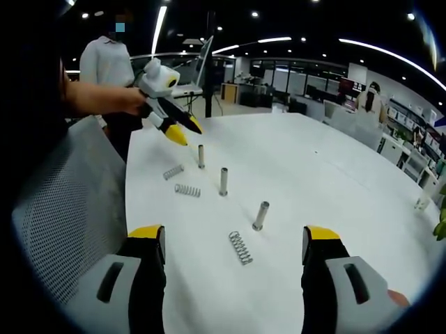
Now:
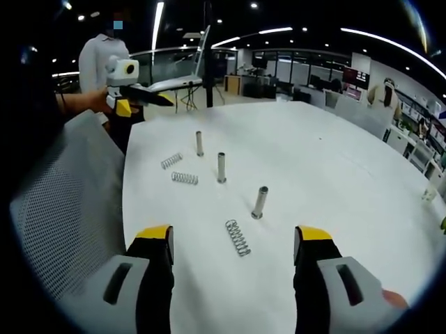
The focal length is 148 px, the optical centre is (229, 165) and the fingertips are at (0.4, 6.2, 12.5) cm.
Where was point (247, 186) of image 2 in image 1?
[248, 199]
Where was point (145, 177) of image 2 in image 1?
[147, 187]
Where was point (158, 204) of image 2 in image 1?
[162, 216]
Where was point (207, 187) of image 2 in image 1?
[209, 200]
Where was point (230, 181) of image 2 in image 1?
[231, 194]
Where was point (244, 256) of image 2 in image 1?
[246, 265]
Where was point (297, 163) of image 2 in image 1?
[295, 178]
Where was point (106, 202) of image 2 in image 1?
[111, 214]
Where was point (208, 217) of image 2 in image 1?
[211, 228]
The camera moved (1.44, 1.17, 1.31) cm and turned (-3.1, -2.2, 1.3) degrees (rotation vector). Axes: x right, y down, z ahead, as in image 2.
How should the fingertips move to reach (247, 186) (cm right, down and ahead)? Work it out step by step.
Match in image 1: (248, 199)
Lens distortion: small
Without the rotation = (248, 199) rotated by (3.1, 2.2, -1.3) degrees = (254, 190)
Disparity in x = 254 - 247 = 7 px, too small to triangulate
Depth by eye ~ 26.2 cm
Right of the camera = (x - centre x) * depth / focal length = (247 - 229) * 26.2 / 148 = 3.2 cm
Down from the camera = (y - centre y) * depth / focal length = (186 - 165) * 26.2 / 148 = 3.7 cm
Offset = (right, down, depth) - fingertips = (3.2, 3.7, 26.2) - (0.4, 6.2, 12.5) = (2.8, -2.5, 13.7) cm
If I closed now, would that point be between the fingertips? no
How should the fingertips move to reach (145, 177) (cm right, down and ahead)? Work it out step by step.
Match in image 1: (147, 187)
Lens distortion: too large to triangulate
Depth by eye ~ 27.5 cm
Right of the camera ~ -17.7 cm
Down from the camera ~ 2.5 cm
Offset = (right, down, depth) - fingertips = (-17.7, 2.5, 27.5) - (0.4, 6.2, 12.5) = (-18.1, -3.7, 15.0) cm
If I closed now, would that point be between the fingertips? no
